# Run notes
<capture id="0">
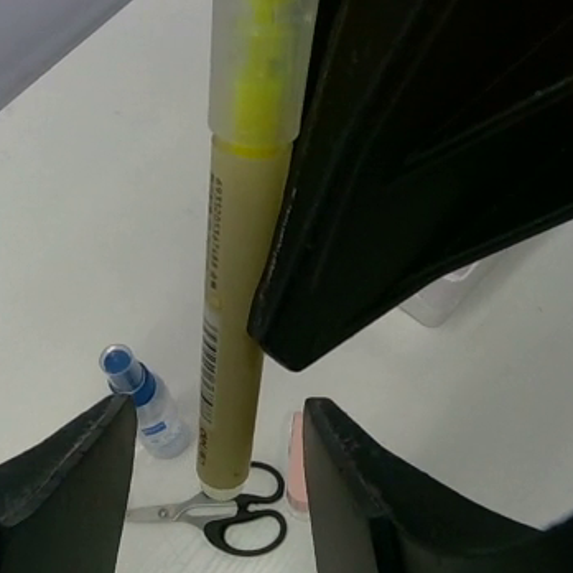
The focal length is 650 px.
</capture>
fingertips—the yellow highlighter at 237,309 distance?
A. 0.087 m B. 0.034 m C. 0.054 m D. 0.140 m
C.
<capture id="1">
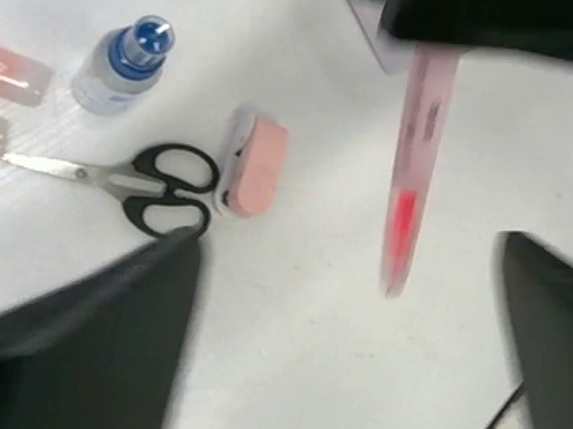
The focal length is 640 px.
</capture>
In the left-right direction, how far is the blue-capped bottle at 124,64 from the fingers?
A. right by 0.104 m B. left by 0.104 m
B.
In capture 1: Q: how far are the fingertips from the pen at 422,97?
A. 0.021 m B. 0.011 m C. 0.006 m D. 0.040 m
D.
